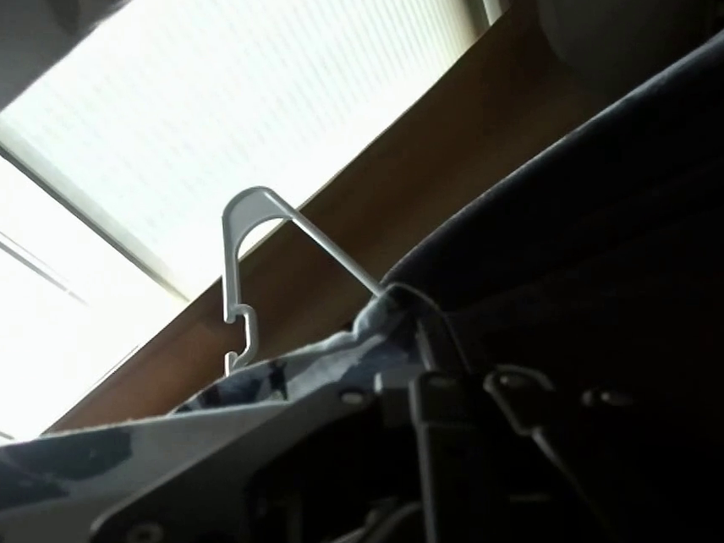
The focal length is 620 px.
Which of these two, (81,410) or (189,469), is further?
(81,410)

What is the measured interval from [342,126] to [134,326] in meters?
0.598

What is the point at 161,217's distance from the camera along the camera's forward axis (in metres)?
1.142

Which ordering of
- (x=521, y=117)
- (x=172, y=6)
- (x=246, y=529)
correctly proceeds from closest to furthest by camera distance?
(x=246, y=529), (x=172, y=6), (x=521, y=117)

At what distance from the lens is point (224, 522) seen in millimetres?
87

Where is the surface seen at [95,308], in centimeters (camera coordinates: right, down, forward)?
(-52.3, 7.2, 118.8)

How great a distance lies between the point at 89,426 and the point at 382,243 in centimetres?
72.0

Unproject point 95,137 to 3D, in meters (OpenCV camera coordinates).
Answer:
(-0.434, -0.218, 0.989)

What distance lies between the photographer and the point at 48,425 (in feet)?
4.196

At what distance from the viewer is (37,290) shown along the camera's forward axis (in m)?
1.105

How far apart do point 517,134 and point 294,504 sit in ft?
4.323

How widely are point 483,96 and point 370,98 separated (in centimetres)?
24.1

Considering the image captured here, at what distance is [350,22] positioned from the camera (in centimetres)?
116.4

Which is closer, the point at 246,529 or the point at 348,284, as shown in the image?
the point at 246,529

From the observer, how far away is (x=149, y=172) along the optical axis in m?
1.079

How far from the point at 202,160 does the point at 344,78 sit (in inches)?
12.84

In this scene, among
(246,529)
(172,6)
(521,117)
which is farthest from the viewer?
(521,117)

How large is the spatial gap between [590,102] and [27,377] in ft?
4.265

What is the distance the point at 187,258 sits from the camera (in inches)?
48.19

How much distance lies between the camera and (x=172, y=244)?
1.189 m

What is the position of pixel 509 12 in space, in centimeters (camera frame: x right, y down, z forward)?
(29.7, -52.5, 128.4)

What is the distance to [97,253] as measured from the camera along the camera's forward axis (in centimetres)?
111.8

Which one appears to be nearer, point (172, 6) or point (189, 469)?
point (189, 469)
